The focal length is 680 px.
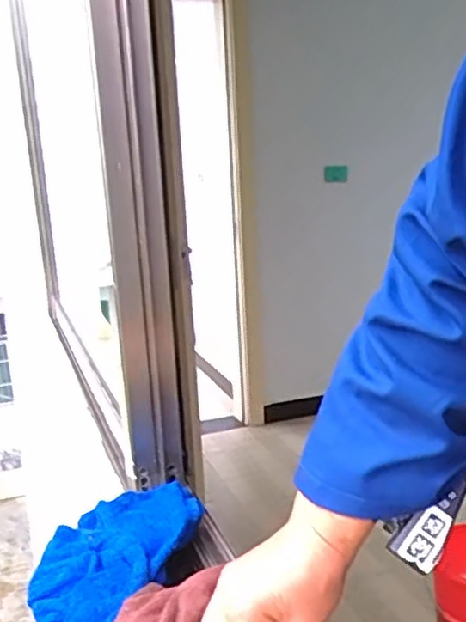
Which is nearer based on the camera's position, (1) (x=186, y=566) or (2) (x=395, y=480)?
(2) (x=395, y=480)

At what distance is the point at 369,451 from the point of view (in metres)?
0.399

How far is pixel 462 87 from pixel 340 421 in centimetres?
19.4

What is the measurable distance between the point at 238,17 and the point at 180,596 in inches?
100.50

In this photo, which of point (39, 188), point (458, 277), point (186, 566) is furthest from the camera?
point (39, 188)

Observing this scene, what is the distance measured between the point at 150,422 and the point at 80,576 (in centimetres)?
20.6

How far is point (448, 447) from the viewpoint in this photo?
389mm

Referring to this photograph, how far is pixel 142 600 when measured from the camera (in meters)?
0.485

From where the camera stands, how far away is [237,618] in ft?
1.324

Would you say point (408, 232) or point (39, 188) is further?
point (39, 188)

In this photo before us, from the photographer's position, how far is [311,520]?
0.423 meters

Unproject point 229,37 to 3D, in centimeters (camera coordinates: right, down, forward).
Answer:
(-1.8, -102.7, 266.8)

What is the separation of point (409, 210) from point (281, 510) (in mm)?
2526

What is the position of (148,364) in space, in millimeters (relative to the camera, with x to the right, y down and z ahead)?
(-88, 56, 706)

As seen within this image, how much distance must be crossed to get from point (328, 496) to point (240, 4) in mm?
2588

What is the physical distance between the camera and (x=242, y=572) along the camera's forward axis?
434 mm

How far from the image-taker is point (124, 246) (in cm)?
66.6

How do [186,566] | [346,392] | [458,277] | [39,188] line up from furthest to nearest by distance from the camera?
[39,188] → [186,566] → [346,392] → [458,277]

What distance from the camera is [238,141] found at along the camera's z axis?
2.887 m

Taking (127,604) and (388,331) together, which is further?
(127,604)

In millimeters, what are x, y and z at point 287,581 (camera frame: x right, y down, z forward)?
(34, 167, 410)

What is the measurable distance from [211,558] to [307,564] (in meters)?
0.223

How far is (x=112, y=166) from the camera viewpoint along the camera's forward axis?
641 mm
